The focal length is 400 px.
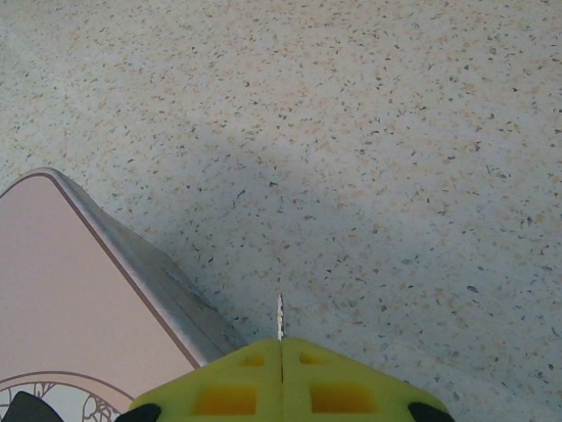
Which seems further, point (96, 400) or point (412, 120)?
point (412, 120)

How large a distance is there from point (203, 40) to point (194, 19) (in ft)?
0.09

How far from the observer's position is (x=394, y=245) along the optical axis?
18.7cm

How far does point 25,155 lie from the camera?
29.1cm

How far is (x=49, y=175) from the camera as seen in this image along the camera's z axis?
14.4 cm

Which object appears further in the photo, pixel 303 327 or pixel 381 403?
pixel 303 327

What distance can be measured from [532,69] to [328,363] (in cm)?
20.8

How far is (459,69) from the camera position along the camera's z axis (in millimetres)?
222

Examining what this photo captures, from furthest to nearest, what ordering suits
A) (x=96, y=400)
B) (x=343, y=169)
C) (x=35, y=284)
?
(x=343, y=169) > (x=35, y=284) > (x=96, y=400)

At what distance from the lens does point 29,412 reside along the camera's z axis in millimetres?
105

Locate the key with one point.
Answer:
(280,318)

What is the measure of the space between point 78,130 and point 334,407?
28.2 centimetres

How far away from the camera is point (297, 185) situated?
0.22 meters

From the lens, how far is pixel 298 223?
20.6 cm

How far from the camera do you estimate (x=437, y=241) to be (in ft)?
0.60

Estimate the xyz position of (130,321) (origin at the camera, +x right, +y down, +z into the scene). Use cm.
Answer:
(-4.2, 3.0, 10.9)

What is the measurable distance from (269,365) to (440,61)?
0.694 ft

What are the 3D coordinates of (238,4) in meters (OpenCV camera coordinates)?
(-0.032, -0.157, 0.302)
